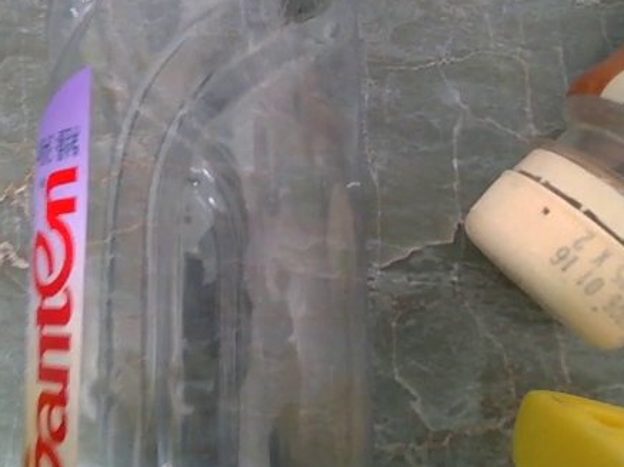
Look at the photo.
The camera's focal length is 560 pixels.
- hand-cam up/down offset from the gripper's centerline to the brown Nescafe bottle seen at (589, 224): Up by 3.4 cm.
- gripper lateral delta to the brown Nescafe bottle seen at (589, 224): Right by 5.1 cm.
